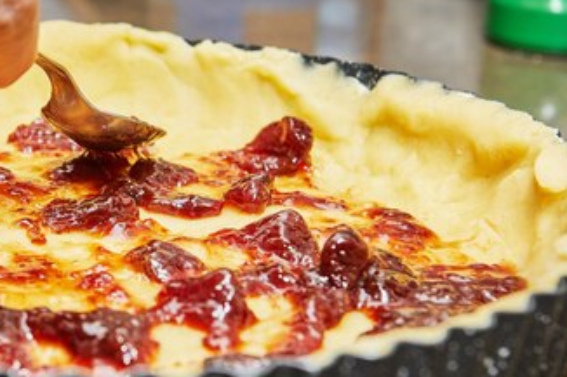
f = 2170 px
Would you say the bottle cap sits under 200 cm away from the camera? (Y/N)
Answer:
Y.
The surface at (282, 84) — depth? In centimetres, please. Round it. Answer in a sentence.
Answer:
The scene depth at the surface at (282, 84) is 66 cm.
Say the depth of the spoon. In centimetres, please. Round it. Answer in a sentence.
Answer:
The distance between the lens and the spoon is 63 cm.
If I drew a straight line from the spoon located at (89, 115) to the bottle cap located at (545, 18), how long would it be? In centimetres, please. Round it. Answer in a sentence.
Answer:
Measured point to point, the spoon located at (89, 115) and the bottle cap located at (545, 18) are 28 cm apart.
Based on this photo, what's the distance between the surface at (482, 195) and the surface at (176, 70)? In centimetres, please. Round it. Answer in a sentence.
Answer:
The distance of the surface at (482, 195) from the surface at (176, 70) is about 11 cm.
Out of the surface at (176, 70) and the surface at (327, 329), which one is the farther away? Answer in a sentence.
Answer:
When the surface at (176, 70) and the surface at (327, 329) are compared by camera distance, the farther is the surface at (176, 70).
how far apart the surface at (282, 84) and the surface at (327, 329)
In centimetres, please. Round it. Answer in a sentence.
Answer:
Going straight from the surface at (282, 84) to the surface at (327, 329) covers 14 cm.
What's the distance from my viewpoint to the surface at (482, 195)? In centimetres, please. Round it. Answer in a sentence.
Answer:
Along the camera's viewing axis, the surface at (482, 195) is 61 cm out.
